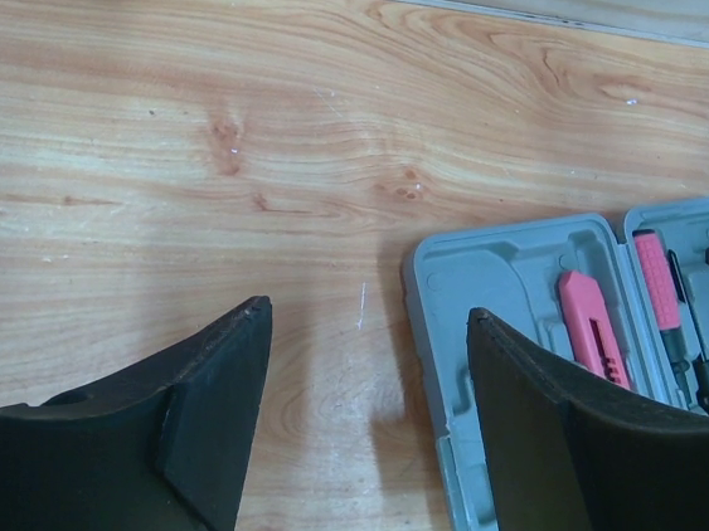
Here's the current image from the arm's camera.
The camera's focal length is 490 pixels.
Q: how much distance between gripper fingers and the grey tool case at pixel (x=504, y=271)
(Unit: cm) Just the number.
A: 12.7
